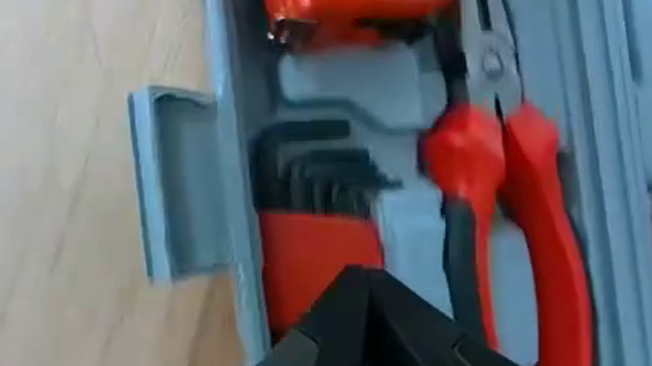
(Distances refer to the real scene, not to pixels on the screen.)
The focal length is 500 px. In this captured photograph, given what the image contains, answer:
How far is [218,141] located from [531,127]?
0.094 metres

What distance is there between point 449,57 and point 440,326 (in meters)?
0.091

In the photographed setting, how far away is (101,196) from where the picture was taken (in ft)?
0.424

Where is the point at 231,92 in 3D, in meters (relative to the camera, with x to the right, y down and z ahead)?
(-0.023, -0.022, 0.123)

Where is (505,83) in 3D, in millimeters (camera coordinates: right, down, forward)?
(54, -30, 150)

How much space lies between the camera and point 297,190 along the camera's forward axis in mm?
128

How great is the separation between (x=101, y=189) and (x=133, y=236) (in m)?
0.015

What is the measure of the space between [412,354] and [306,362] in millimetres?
15

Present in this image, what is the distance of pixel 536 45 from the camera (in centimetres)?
15.7

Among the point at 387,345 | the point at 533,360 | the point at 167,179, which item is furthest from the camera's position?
the point at 533,360

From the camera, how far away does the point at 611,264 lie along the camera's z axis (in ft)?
0.495

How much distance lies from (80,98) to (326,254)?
7.7 centimetres

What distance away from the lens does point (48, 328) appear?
0.400ft

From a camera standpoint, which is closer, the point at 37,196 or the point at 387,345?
the point at 387,345

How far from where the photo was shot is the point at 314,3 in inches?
4.54

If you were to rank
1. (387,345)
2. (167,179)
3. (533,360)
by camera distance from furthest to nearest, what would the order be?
(533,360) > (167,179) > (387,345)

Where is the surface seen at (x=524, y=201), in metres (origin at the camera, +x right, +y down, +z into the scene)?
(0.060, 0.006, 0.151)

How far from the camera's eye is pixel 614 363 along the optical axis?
14.2cm

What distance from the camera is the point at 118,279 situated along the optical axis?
12.9cm

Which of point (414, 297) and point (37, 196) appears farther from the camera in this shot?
point (37, 196)

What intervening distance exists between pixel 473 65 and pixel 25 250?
130 mm

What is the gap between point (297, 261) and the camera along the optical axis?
117 millimetres
